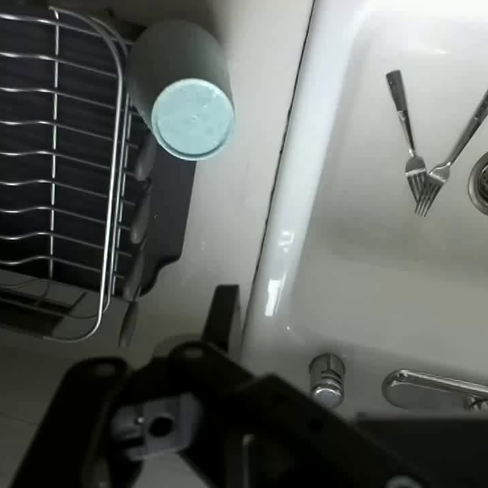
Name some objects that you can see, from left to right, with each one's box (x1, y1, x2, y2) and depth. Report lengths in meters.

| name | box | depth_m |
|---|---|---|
| light green cup | [126, 20, 235, 161] | 0.315 |
| silver fork | [386, 70, 427, 205] | 0.712 |

